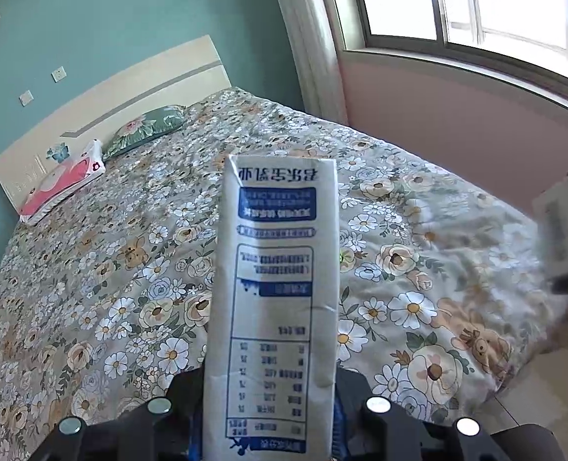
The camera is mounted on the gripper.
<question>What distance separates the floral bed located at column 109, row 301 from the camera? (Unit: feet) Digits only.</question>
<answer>2.2</answer>
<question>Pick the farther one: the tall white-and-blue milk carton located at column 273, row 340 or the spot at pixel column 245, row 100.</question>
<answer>spot at pixel column 245, row 100</answer>
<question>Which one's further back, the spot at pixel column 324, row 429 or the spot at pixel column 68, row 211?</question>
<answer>spot at pixel column 68, row 211</answer>
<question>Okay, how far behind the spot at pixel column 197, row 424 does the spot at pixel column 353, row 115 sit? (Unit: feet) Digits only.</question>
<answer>6.3</answer>
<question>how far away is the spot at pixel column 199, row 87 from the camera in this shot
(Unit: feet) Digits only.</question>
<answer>6.3</answer>
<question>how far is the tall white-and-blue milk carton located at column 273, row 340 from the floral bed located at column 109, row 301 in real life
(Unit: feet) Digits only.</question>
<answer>2.5</answer>
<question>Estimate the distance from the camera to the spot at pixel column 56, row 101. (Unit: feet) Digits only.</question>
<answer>4.9</answer>
